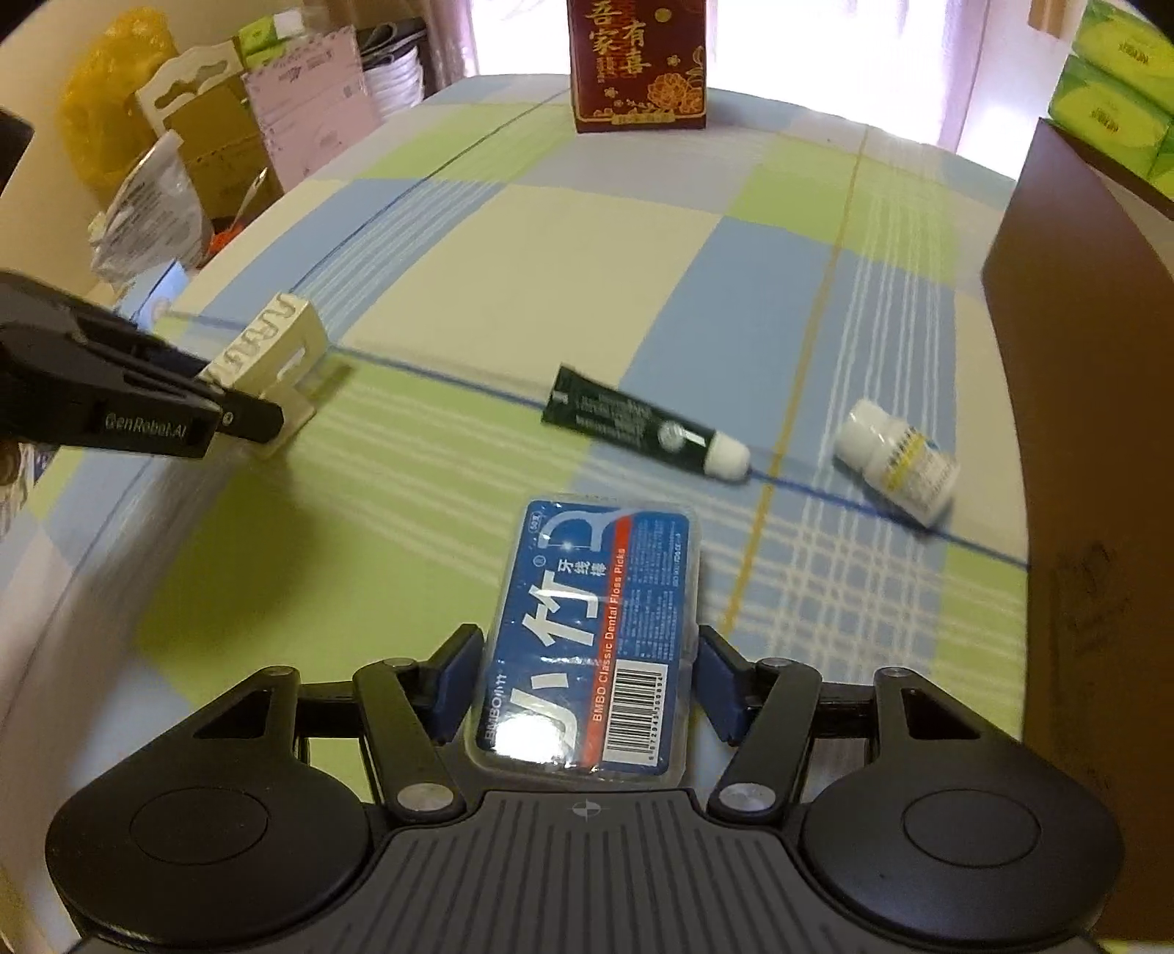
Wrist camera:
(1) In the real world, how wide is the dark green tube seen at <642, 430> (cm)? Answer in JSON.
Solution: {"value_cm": 1.9}
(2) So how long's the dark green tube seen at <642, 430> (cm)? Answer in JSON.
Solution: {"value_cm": 8.4}
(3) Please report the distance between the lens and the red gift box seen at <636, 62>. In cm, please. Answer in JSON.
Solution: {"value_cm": 30.1}
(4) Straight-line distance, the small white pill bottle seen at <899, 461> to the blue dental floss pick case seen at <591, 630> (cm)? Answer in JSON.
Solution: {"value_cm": 12.2}
